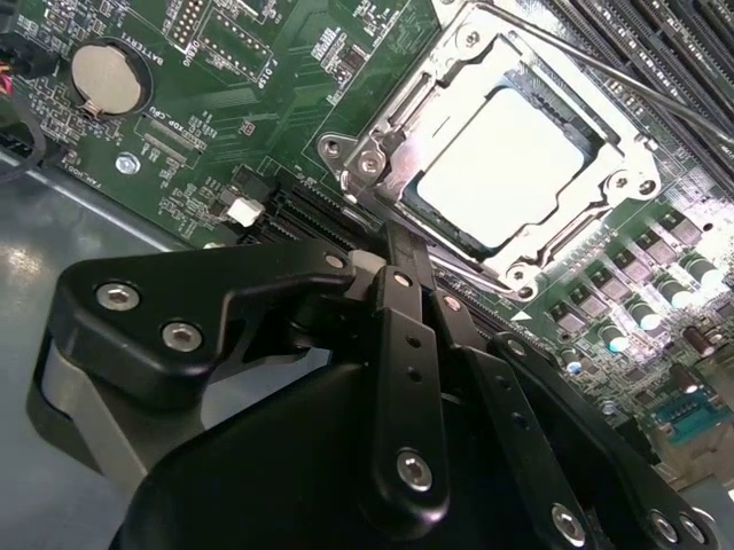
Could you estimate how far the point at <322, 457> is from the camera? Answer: 2.6 inches
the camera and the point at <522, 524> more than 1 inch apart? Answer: Yes
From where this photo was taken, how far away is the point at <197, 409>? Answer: 2.9 inches
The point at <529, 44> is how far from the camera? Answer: 5.2 inches
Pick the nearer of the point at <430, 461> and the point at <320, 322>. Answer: The point at <430, 461>
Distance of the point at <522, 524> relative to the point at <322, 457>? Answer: 1.2 inches
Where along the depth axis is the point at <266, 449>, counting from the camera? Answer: 2.5 inches
